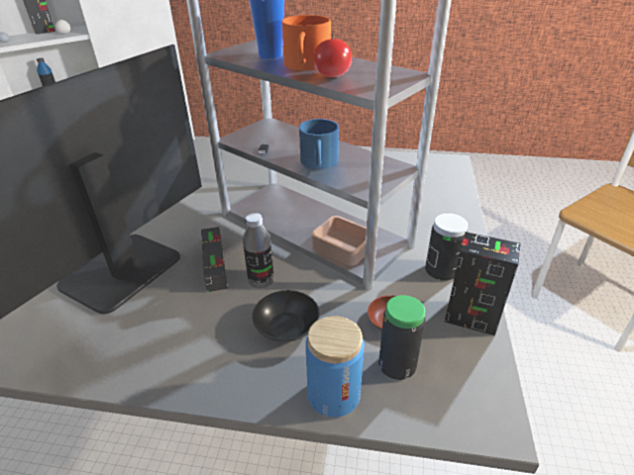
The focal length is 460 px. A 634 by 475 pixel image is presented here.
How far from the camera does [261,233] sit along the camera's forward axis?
0.896m

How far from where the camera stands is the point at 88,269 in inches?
39.58

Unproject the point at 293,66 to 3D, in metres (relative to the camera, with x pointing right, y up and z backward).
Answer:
(-0.044, 0.321, -0.862)

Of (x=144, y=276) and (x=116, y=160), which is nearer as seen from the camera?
(x=116, y=160)

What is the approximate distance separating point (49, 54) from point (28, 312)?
5.555 feet

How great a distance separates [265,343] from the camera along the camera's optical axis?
33.30 inches

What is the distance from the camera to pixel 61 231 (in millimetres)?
852

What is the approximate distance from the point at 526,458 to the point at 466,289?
27.6 cm

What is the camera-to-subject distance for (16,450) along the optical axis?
1.561 meters

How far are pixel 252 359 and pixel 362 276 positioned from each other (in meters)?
0.291

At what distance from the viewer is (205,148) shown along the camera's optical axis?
4.902 feet

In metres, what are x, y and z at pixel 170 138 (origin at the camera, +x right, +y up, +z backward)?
(-0.323, 0.220, -1.015)

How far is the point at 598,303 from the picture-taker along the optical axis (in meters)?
2.075

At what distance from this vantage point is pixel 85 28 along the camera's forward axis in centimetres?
209.5

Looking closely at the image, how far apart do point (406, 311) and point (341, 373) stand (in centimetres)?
14.3

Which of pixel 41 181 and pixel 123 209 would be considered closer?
pixel 41 181

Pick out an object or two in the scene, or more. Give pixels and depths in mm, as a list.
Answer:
- box [481, 282]: 795 mm
- tray [341, 237]: 1072 mm
- monitor [92, 181]: 846 mm
- bowl [285, 315]: 897 mm

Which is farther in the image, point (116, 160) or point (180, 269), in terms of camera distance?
point (180, 269)
